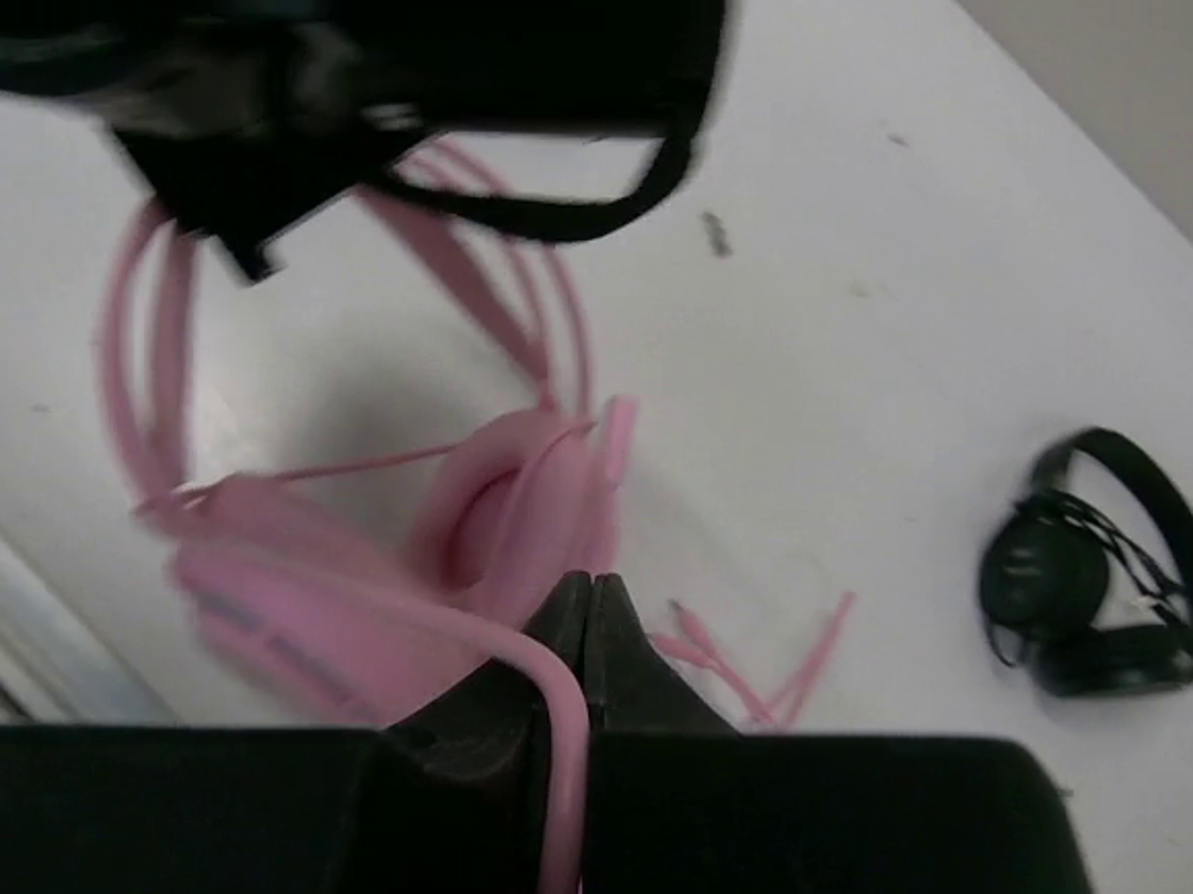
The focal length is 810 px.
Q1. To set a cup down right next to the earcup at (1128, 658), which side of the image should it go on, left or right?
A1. Right.

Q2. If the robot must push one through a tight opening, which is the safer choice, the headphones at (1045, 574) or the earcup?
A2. The earcup.

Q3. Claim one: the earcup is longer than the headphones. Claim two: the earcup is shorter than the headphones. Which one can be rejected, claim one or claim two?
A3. Claim one.

